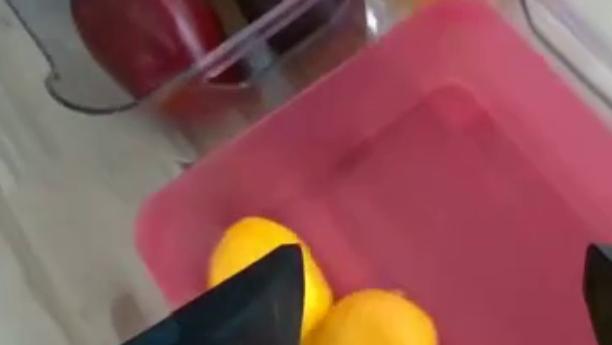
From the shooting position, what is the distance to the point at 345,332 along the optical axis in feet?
0.76

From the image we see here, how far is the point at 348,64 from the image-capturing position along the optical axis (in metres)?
0.25

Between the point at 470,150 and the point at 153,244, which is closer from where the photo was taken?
the point at 153,244

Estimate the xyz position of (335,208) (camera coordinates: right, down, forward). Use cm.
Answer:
(1.7, 1.9, 29.6)

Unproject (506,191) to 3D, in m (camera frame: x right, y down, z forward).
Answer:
(0.105, 0.010, 0.278)

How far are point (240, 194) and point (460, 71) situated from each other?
13.2cm

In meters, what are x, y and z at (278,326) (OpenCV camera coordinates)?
(-0.004, 0.024, 0.089)

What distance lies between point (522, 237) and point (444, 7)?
4.73 inches

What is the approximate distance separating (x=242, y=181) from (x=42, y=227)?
0.13 m

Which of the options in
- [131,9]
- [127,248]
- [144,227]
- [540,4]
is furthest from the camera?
[127,248]

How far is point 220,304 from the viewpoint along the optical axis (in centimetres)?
8.1

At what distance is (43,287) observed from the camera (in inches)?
12.64

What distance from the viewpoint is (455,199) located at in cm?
28.3

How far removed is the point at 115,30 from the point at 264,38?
0.10 m

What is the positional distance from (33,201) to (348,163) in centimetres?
17.8

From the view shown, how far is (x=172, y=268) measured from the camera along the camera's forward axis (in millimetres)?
255

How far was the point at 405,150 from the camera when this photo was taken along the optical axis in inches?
11.70

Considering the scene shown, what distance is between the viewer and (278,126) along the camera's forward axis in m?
0.25

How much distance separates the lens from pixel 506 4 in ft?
0.76

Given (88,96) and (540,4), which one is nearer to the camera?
(540,4)

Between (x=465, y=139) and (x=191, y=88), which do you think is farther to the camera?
(x=465, y=139)

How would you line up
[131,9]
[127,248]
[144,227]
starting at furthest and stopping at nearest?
[127,248]
[131,9]
[144,227]

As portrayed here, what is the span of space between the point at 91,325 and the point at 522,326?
219 mm
